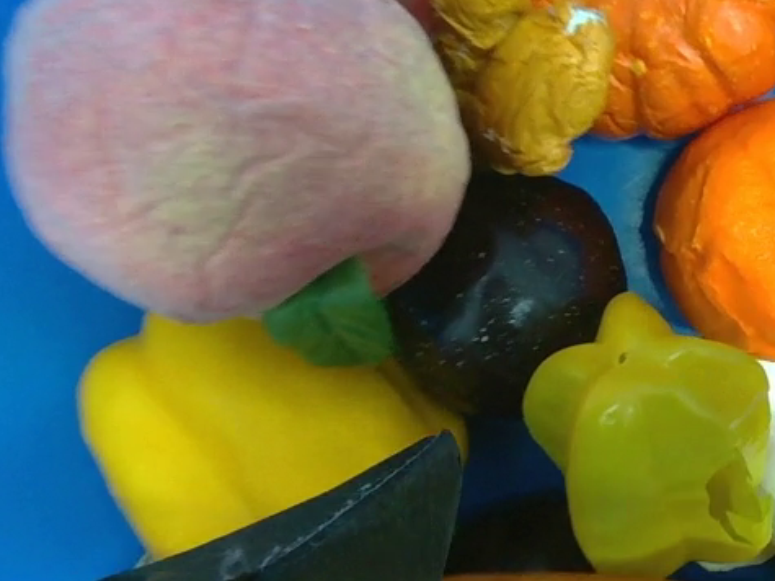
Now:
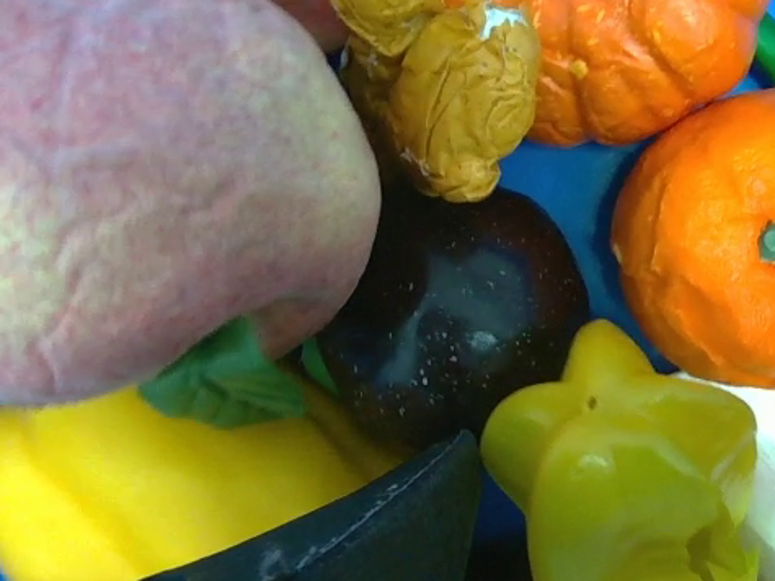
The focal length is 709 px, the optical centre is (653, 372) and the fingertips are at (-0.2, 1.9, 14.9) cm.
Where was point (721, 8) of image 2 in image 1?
[764, 19]
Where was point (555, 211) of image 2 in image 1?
[604, 203]
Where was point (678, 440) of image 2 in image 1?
[699, 393]
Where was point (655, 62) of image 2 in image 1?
[704, 64]
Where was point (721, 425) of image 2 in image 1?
[738, 382]
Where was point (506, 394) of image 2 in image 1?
[550, 353]
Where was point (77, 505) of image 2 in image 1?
[186, 432]
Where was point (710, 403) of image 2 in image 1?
[728, 362]
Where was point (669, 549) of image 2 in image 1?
[691, 490]
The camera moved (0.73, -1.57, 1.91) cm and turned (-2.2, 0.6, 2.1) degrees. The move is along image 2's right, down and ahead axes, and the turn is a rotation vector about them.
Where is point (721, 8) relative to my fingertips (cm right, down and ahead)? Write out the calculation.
Same point in image 1: (764, 19)
Lens distortion: small
With the camera's turn undone = (764, 19) rotated by (2.2, -0.6, -2.1) degrees = (745, -19)
Disparity in y = -19 - 8 = -27 px
Pixels from centre = -19 - 372 = -391 px
Depth = (focal length * move down - pixels from centre * move ahead) / disparity = (709 * (-1.57) - (-391) * 1.91) / (-27) = (-1113.13 - (-746.81)) / (-27) = -366.32 / (-27) = 13.6 cm
Right of the camera = (x - centre x) * depth / focal length = (721 - 653) * 13.6 / 709 = 1.3 cm
Down from the camera = (y - centre y) * depth / focal length = (8 - 372) * 13.6 / 709 = -7.0 cm
From the fingertips = (right, down, depth) - fingertips = (1.3, -7.0, 13.6) - (-0.2, 1.9, 14.9) = (1.5, -8.9, -1.3) cm
Would closing now pinch that exact spot? no
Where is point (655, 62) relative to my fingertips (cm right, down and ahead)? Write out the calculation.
Same point in image 1: (704, 64)
Lens distortion: small
With the camera's turn undone = (704, 64) rotated by (2.2, -0.6, -2.1) degrees = (685, 30)
Disparity in y = 30 - 62 = -32 px
Pixels from centre = 30 - 372 = -342 px
Depth = (focal length * move down - pixels from centre * move ahead) / disparity = (709 * (-1.57) - (-342) * 1.91) / (-32) = (-1113.13 - (-653.22)) / (-32) = -459.91 / (-32) = 14.4 cm
Right of the camera = (x - centre x) * depth / focal length = (655 - 653) * 14.4 / 709 = 0.0 cm
Down from the camera = (y - centre y) * depth / focal length = (62 - 372) * 14.4 / 709 = -6.3 cm
From the fingertips = (right, down, depth) - fingertips = (0.0, -6.3, 14.4) - (-0.2, 1.9, 14.9) = (0.2, -8.2, -0.5) cm
Would closing now pinch that exact spot? no
